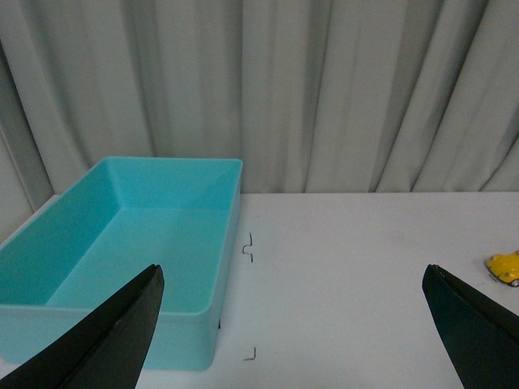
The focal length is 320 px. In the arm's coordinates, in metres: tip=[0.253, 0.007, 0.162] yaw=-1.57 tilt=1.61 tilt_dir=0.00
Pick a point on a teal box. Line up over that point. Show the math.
Teal box: pixel (231, 214)
Where the gripper would land: below the picture
Offset right in the picture ≈ -0.039 m
Offset up in the picture ≈ 0.274 m
Picture right, in the arm's axes = (cos(yaw), sin(yaw)) = (cos(-1.57), sin(-1.57)) = (0.001, -1.000)
Picture up, in the arm's axes = (-sin(yaw), cos(yaw)) = (1.000, 0.001)
Move = offset right · picture right + offset up · picture up = -0.039 · (0.001, -1.000) + 0.274 · (1.000, 0.001) = (0.274, 0.039) m
Goal = tip + move = (0.253, 0.007) + (0.274, 0.039) = (0.527, 0.046) m
Distance to move = √(0.274² + 0.039²) = 0.277 m
Lined up before moving (within 0.02 m)? 0.277 ≥ 0.02, so no
